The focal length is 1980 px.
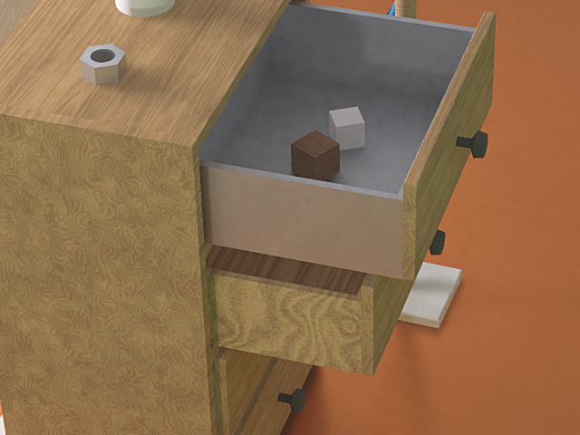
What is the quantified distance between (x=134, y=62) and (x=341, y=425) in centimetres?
56.9

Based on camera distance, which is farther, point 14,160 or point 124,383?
point 124,383

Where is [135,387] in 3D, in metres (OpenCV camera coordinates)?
(-0.158, 0.173, 2.026)

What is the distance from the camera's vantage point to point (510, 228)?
257.0 centimetres

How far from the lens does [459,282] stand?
2.48m

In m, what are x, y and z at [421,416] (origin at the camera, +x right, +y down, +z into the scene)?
(0.152, 0.230, 2.294)

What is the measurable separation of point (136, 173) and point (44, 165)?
95 millimetres

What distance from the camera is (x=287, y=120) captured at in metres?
2.07

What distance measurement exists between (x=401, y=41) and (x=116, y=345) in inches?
16.96

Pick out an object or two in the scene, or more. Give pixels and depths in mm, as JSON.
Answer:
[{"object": "block", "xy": [347, 128], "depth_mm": 2006}]

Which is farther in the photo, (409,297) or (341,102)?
(409,297)

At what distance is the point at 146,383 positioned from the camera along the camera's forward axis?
79.43 inches

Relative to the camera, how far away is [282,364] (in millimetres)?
2210

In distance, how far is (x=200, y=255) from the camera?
6.211 feet

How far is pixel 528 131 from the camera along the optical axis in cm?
274.2

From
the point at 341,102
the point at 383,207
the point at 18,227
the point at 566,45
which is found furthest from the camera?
the point at 566,45

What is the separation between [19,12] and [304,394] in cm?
266.1

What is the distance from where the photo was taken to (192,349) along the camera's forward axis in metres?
1.97
